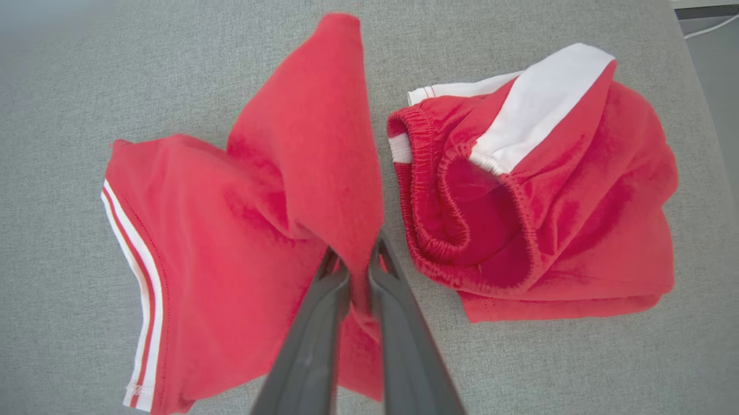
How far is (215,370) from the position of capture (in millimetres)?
177

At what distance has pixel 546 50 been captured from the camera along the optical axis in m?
0.21

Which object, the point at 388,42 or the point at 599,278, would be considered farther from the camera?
the point at 388,42

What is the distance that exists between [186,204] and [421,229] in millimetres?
140

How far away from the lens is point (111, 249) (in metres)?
0.20

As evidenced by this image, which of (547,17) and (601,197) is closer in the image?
(601,197)

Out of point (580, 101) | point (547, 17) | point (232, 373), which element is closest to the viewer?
point (580, 101)

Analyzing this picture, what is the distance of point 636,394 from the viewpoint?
0.606 feet

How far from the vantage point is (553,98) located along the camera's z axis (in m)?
0.16

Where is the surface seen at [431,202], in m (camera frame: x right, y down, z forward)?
(0.036, -0.002, 0.167)

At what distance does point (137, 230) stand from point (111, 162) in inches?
2.08

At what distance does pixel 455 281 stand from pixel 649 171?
0.429ft

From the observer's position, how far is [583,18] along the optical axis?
21.3cm

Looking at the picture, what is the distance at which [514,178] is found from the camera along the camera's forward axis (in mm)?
146

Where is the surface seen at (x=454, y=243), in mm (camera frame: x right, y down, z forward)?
(48, 22, 161)

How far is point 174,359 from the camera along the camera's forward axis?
181 mm

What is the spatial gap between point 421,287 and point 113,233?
22.8 cm

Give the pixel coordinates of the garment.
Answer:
(300, 173)
